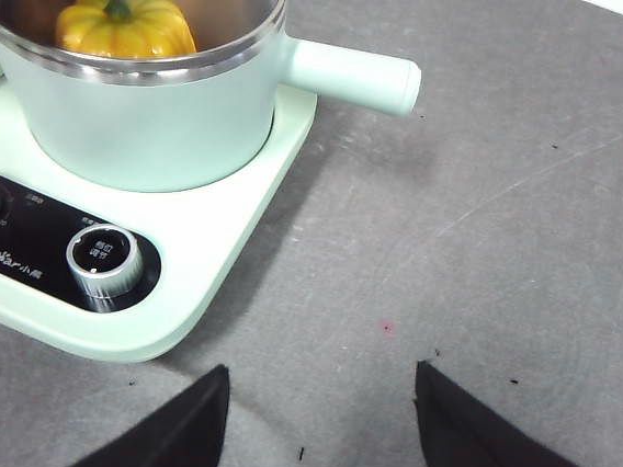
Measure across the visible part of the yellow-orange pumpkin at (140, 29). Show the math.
True size ≈ 7.6 cm
Endpoints: (55, 29), (189, 29)
Size in pixels = 189 - 55 = 134 px
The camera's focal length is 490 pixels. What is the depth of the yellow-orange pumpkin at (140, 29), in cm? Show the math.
Distance = focal length × true size / size in pixels = 490 × 7.6 / 134 = 27.8 cm
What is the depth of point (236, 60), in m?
0.24
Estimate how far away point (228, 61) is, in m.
0.24
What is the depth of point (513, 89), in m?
0.50
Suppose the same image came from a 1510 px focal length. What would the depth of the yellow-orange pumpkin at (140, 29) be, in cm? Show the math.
Distance = focal length × true size / size in pixels = 1510 × 7.6 / 134 = 85.6 cm
